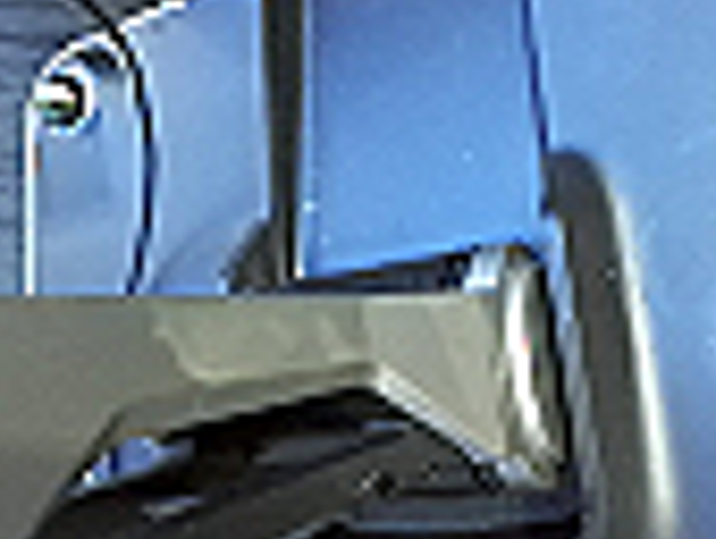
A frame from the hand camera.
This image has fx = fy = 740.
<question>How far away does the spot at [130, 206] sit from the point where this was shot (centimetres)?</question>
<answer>Approx. 56.9cm.</answer>
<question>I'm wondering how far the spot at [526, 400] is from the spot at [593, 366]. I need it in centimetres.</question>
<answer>Approx. 5.9cm.</answer>
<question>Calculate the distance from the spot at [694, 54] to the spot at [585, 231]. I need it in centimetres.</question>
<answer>Approx. 11.5cm.</answer>
